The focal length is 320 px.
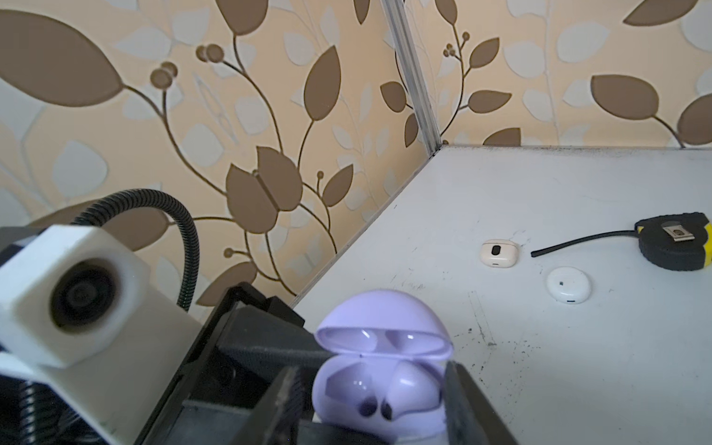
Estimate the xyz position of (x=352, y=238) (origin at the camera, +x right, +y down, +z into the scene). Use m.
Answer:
(-0.005, 0.035, 0.778)

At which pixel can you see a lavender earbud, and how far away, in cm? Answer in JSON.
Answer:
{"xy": [413, 386], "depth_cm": 10.3}

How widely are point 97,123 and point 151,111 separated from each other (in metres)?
0.065

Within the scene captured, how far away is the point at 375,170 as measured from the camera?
0.792 m

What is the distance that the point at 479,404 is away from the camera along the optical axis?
0.077 m

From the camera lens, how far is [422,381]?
10.3 centimetres

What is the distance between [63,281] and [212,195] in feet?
1.586

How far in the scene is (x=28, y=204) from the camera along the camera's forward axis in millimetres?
419

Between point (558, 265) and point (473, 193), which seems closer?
point (558, 265)

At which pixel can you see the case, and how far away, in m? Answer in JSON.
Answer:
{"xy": [349, 417], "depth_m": 0.110}

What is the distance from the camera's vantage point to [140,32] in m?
0.453

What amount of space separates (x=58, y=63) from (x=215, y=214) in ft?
0.873

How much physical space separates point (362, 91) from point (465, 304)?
497 millimetres

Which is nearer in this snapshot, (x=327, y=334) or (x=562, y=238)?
(x=327, y=334)

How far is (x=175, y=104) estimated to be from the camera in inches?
19.54

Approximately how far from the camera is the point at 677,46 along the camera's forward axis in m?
0.445

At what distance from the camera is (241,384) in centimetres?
14.6

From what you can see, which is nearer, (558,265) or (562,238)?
(558,265)

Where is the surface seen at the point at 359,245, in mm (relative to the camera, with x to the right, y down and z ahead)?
(11, 44, 669)
